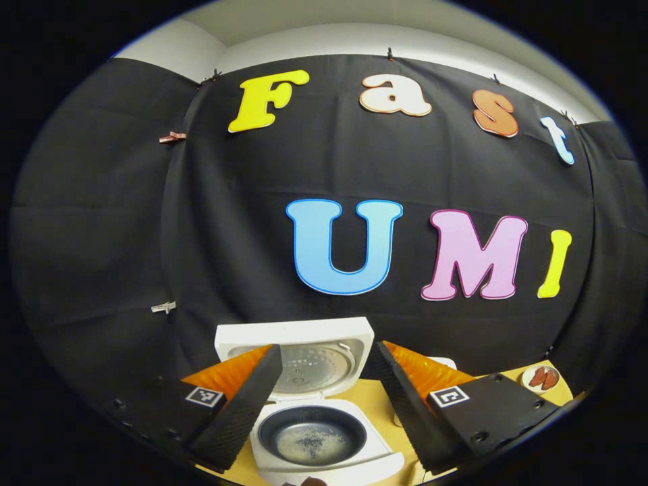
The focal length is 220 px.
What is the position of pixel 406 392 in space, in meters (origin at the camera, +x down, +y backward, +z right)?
(0.082, -0.075, 0.040)

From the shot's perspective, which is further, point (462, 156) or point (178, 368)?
point (178, 368)

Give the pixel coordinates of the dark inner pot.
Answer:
[312,435]

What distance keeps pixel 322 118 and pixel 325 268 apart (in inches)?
21.21

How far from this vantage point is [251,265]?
647mm

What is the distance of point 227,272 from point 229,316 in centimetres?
18.5

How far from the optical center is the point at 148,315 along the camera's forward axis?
0.540m

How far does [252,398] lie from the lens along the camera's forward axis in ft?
0.265

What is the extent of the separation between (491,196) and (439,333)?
509 mm

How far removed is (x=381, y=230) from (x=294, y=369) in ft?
1.495

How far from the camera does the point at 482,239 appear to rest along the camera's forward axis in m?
0.516

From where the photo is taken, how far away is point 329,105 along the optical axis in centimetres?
57.6

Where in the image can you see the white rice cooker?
(324, 466)

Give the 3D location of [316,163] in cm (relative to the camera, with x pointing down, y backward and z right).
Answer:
(-27.0, -60.8, -2.4)

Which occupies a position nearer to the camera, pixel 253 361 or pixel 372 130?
pixel 253 361

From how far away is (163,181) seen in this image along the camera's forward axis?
0.610 m

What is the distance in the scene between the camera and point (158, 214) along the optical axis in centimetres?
60.8

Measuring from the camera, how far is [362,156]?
0.583 meters

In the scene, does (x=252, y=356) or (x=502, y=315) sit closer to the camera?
(x=252, y=356)
